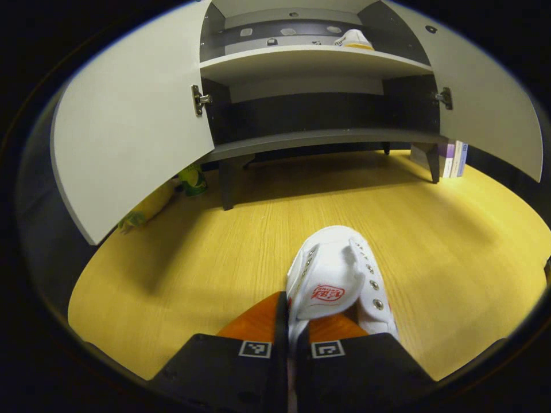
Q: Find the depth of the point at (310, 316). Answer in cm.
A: ~9.4cm
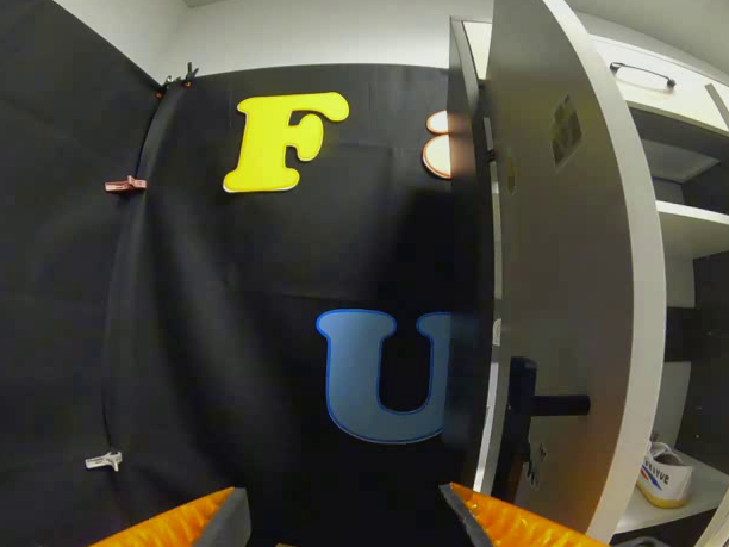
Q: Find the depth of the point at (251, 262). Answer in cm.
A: ~81.8cm
